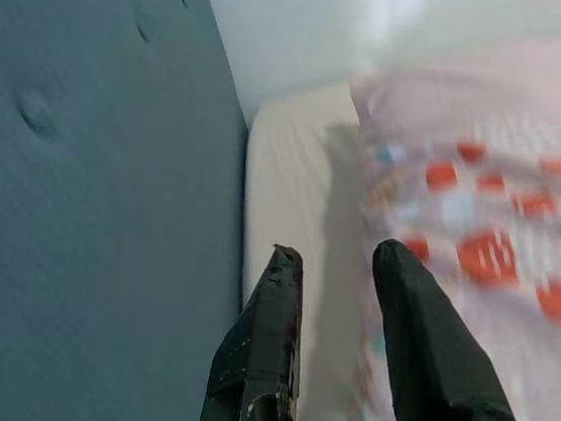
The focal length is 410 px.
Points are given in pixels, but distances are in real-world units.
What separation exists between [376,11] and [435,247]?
708 millimetres

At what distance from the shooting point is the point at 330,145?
0.712 m

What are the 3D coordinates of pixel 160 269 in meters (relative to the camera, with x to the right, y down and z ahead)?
(-0.086, 0.042, 0.299)

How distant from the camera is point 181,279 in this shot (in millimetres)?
332

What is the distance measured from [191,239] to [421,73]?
1.059 ft

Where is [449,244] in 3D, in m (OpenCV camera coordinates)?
(0.114, 0.023, 0.273)

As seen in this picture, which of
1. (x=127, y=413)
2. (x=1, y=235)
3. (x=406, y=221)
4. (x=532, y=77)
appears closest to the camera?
(x=1, y=235)

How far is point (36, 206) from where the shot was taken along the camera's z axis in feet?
0.624

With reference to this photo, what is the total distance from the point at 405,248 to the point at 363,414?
190 mm

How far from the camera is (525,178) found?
0.922ft

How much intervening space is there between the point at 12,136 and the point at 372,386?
233mm

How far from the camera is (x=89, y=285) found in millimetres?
216

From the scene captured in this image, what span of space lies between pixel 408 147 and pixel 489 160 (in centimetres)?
8.7

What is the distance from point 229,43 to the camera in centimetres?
85.1

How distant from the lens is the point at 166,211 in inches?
13.24

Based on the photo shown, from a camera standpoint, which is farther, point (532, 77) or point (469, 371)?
point (532, 77)

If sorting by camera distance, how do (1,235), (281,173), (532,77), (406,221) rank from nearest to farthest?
(1,235) < (406,221) < (532,77) < (281,173)

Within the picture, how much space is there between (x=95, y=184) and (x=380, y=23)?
0.775 meters

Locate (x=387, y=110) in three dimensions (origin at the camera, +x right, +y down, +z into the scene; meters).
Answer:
(0.125, -0.115, 0.475)

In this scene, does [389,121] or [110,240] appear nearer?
[110,240]

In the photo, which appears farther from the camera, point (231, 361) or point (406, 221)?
point (406, 221)

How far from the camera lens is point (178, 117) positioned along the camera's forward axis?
42.3cm

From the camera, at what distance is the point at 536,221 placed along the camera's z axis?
25.1 centimetres
